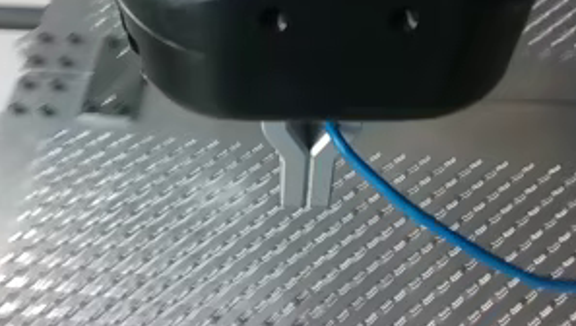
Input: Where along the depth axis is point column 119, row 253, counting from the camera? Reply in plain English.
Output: In this image, the depth of point column 119, row 253 is roughly 462 millimeters.
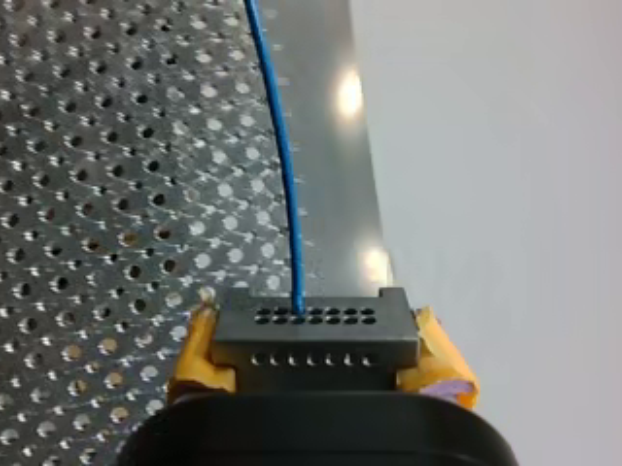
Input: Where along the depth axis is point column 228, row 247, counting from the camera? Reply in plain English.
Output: In this image, the depth of point column 228, row 247 is roughly 347 millimeters.
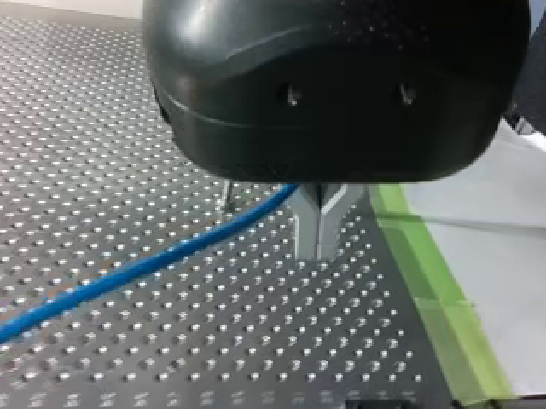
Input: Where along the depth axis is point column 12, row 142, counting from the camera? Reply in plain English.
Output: In this image, the depth of point column 12, row 142 is roughly 507 millimeters.
